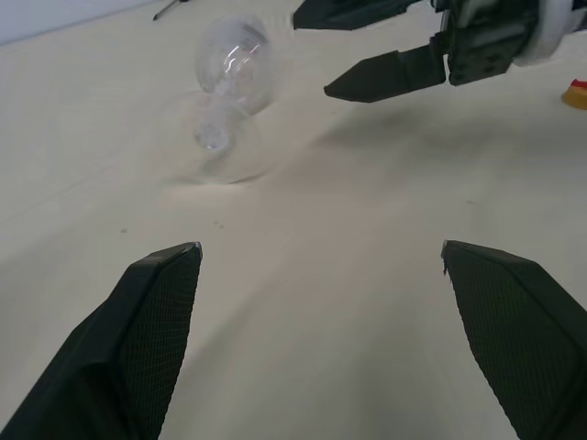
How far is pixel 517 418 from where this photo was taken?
70mm

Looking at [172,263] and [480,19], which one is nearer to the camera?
[172,263]

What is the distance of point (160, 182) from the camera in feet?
0.845

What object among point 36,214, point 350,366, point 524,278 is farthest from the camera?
point 36,214

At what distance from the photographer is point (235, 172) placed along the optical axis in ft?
0.858

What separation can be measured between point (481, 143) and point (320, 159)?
12.3cm

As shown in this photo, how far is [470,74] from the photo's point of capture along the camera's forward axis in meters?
0.201

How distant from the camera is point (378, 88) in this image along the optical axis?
0.722 ft

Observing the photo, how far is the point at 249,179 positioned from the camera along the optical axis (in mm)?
257

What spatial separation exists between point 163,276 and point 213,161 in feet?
0.668

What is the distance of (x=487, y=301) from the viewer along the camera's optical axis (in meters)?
0.081

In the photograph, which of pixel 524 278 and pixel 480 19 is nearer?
pixel 524 278

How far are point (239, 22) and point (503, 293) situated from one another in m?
0.297

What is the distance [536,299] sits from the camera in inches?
2.61

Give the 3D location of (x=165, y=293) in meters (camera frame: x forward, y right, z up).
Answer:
(0.076, -0.027, -0.015)

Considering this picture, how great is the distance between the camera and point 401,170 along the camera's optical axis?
254mm

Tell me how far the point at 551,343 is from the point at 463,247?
0.114ft

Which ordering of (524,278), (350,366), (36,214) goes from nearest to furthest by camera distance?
(524,278) → (350,366) → (36,214)

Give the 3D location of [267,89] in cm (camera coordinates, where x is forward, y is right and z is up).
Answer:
(33.2, -2.3, 12.2)

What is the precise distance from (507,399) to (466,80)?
18.5 centimetres

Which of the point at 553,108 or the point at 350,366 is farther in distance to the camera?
the point at 553,108

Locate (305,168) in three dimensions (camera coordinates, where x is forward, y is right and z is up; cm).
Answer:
(26.2, 0.9, 3.8)

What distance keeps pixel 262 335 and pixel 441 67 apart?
0.178m
